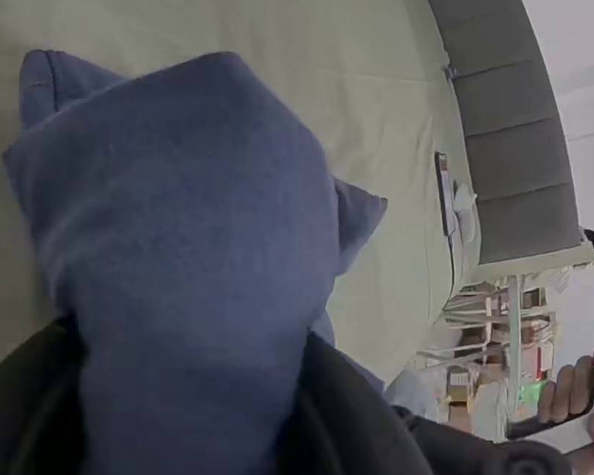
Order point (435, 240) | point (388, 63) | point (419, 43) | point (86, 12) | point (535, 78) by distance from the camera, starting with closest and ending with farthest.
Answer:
point (86, 12) → point (388, 63) → point (435, 240) → point (419, 43) → point (535, 78)

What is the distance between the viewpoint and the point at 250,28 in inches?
9.06

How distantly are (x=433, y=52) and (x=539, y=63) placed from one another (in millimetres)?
327

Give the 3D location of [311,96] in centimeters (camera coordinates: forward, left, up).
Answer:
(29.7, -1.3, 10.3)

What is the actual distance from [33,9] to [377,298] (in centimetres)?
38.6

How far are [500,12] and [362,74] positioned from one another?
32.93 inches

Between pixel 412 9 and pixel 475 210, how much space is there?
509 millimetres

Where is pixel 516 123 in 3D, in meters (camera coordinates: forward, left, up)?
(0.979, -0.586, 0.254)

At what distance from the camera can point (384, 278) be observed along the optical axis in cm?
44.4

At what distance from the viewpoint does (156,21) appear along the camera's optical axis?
0.519 feet

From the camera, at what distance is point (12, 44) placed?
0.099 meters

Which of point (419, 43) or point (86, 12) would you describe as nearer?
point (86, 12)

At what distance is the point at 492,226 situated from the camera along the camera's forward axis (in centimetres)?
103.2

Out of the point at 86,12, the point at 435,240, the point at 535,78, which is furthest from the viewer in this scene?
the point at 535,78

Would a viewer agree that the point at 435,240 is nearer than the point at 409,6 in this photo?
Yes

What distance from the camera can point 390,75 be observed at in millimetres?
539

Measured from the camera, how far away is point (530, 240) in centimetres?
99.6

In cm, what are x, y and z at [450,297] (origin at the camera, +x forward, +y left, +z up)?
(81.7, -30.9, -13.0)

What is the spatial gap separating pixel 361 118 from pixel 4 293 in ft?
1.182

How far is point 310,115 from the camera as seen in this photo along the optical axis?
0.294m

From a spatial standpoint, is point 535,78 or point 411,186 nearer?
point 411,186

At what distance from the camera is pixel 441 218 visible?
79.7 centimetres

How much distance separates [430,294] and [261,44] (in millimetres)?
516
